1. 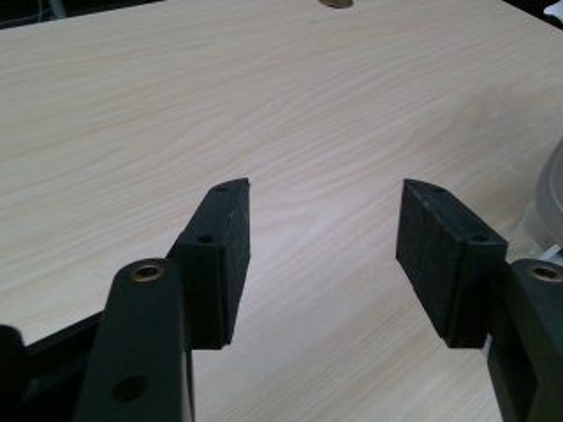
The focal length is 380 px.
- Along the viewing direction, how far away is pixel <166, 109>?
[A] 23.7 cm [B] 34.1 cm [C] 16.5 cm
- B
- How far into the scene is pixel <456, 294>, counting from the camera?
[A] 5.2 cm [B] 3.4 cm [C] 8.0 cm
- C
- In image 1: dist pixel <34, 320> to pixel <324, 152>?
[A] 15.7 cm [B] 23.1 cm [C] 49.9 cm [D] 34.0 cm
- B
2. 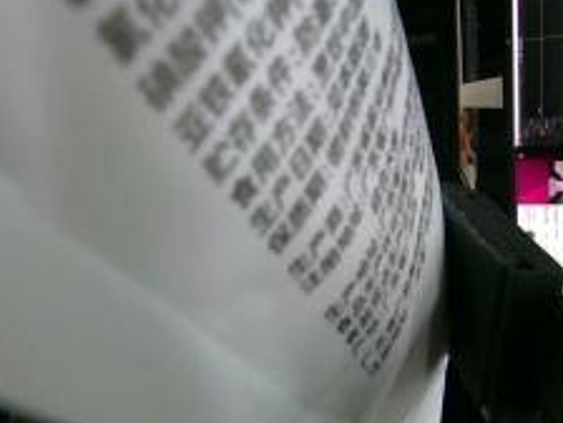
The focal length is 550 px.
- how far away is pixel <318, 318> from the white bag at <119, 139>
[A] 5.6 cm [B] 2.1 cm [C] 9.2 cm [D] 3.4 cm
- D
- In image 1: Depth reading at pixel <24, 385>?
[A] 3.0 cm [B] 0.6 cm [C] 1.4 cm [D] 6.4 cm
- D
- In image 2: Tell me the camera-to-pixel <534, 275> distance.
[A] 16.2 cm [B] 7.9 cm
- B
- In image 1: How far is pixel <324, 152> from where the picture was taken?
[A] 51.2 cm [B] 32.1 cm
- B
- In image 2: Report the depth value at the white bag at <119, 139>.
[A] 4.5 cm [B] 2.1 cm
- A
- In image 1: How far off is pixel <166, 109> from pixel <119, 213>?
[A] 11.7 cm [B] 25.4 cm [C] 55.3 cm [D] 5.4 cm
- A
